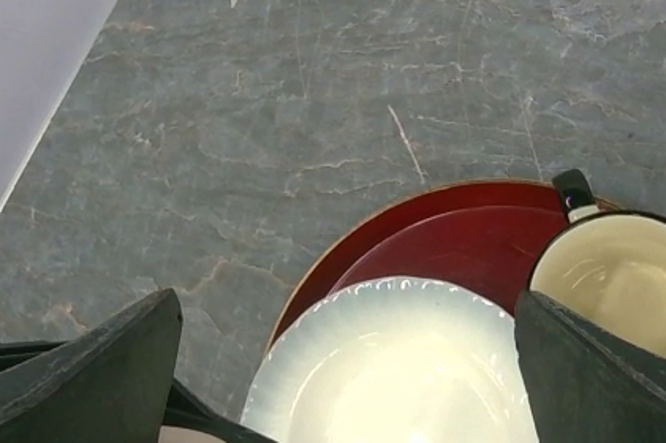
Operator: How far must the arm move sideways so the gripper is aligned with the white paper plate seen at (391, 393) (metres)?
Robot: To line the gripper up with the white paper plate seen at (391, 393), it needs to move 0.025 m right.
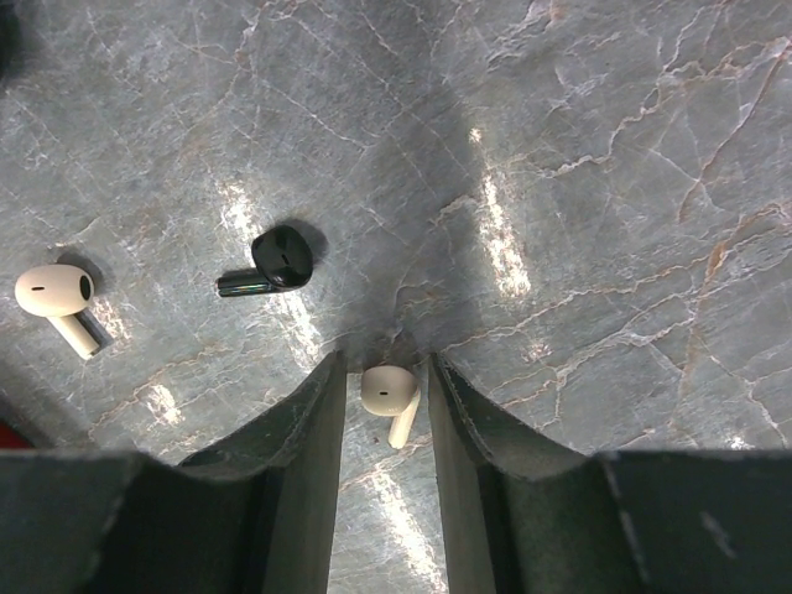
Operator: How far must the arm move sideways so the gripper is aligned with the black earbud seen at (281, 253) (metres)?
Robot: To line the gripper up with the black earbud seen at (281, 253), it needs to move 0.028 m left.
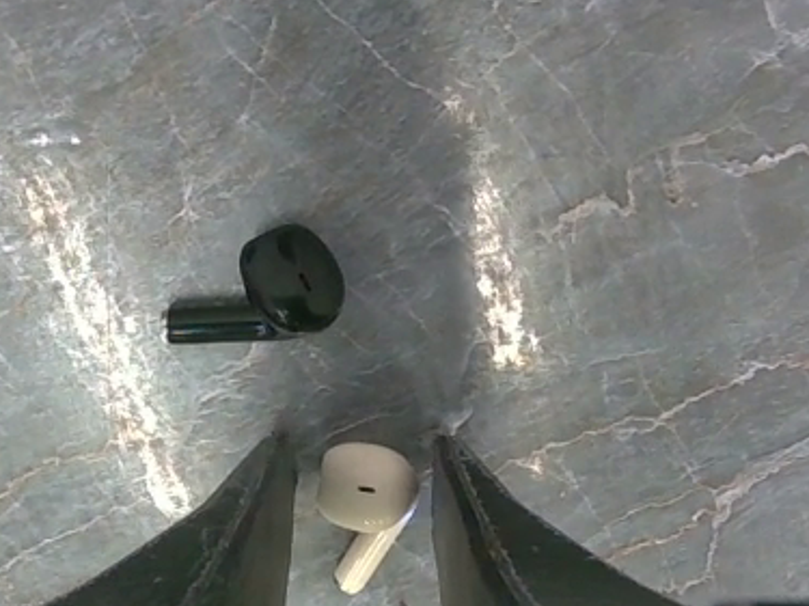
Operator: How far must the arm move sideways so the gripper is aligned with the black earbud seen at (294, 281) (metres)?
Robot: To line the gripper up with the black earbud seen at (294, 281), it needs to move 0.010 m left.
